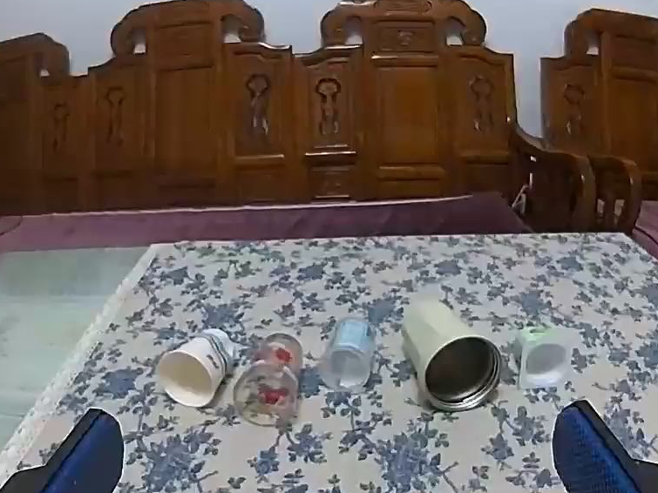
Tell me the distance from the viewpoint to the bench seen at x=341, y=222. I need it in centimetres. About 147.3 cm.
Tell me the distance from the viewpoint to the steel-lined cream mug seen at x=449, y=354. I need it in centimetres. About 56.1 cm.
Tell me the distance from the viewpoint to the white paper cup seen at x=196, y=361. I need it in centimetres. About 56.4 cm.
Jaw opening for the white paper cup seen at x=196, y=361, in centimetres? It's about 6.7 cm across.
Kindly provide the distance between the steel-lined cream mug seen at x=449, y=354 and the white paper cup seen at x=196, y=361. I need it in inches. roughly 10.8 in
